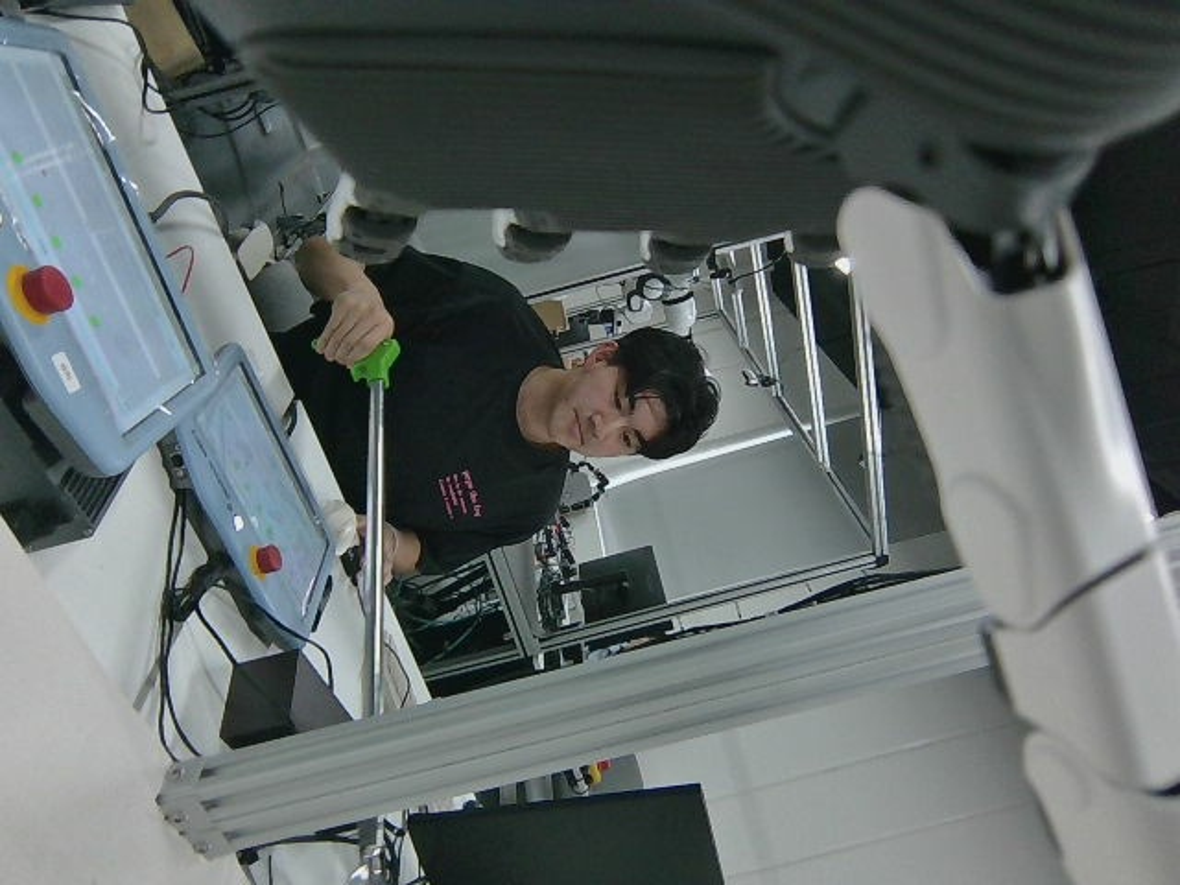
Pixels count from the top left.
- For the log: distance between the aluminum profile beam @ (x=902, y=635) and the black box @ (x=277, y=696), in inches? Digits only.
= 21.9
